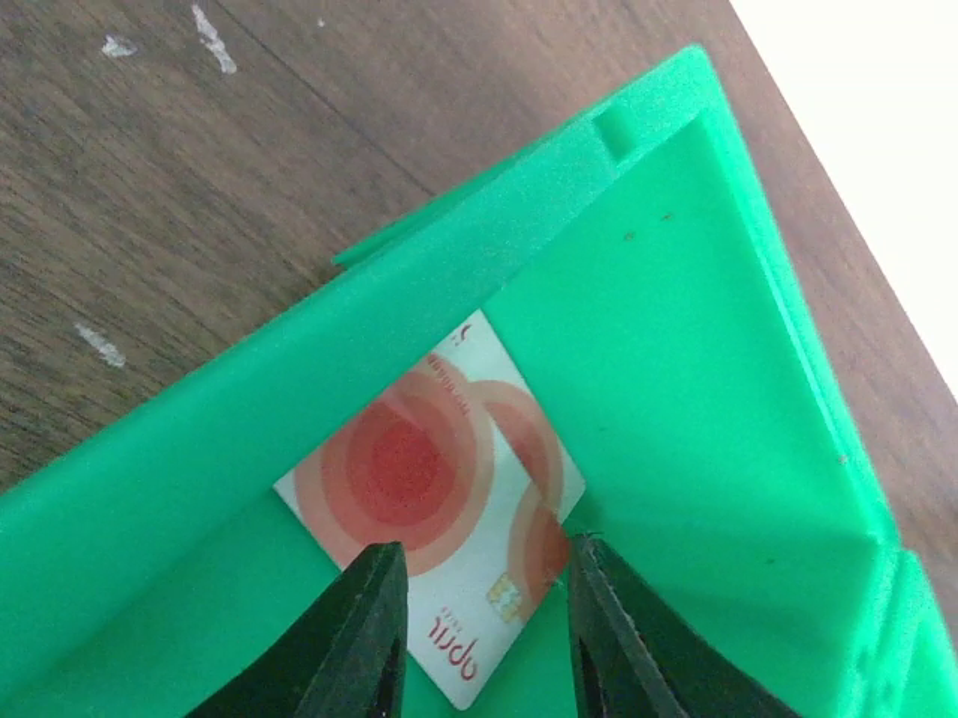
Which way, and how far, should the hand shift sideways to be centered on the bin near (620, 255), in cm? Right 2.7 centimetres
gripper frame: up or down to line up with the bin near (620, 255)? Up
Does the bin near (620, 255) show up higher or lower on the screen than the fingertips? Higher
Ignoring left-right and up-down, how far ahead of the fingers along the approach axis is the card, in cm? 5.2 centimetres
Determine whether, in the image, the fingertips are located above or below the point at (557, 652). Above
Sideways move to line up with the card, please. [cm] Left 0.8 centimetres
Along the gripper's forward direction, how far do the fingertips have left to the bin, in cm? 4.7 centimetres
